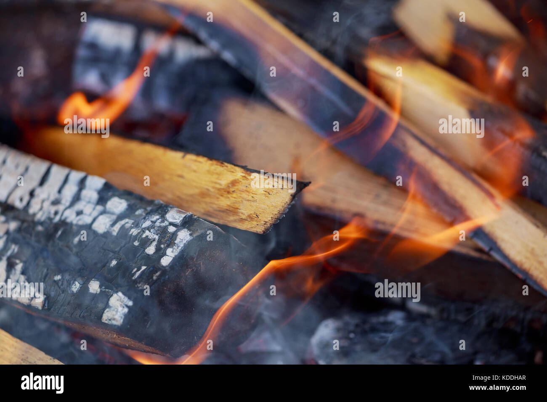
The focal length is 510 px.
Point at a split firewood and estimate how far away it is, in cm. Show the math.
Location: (315, 167)
Edge pixels: (195, 111), (486, 257)
Size in pixels = sqrt((486 - 195)**2 + (257 - 111)**2) = 326 px
Actual size ~ 24.0 cm
Depth = focal length * actual size / size in pixels = 510 * 24.0 / 326 = 37.5 cm
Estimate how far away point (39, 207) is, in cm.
33.0
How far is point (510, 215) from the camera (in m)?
0.338
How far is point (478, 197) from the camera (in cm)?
34.3
